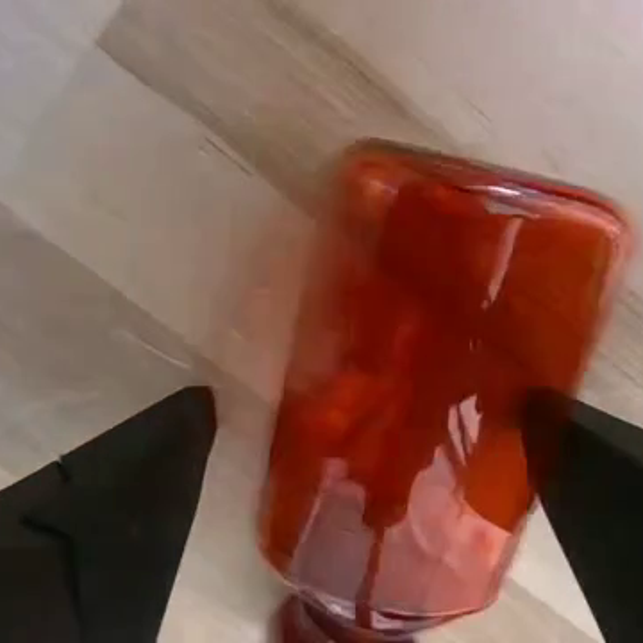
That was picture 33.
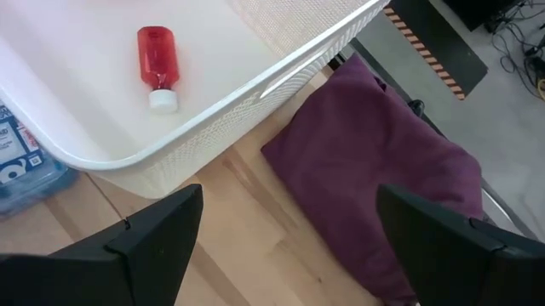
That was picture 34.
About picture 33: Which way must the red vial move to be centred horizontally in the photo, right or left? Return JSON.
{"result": "left"}
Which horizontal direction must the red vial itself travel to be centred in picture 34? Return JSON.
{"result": "right"}
